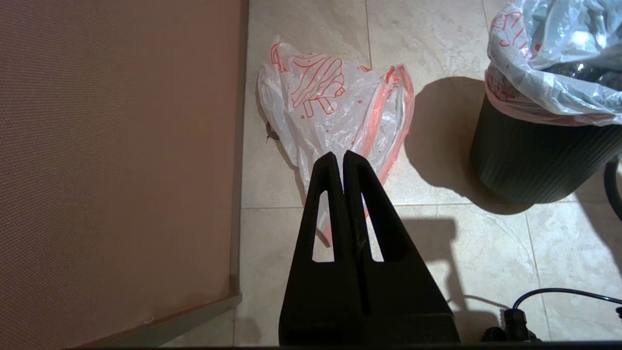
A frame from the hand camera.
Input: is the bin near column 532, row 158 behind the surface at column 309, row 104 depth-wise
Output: no
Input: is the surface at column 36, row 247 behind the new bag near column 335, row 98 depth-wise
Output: no
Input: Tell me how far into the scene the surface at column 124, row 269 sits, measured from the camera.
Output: Close to 12.2 in.
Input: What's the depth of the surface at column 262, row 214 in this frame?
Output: 27.6 in, roughly.
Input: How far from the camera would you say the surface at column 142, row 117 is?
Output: 13.4 in.
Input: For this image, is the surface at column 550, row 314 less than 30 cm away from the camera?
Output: no
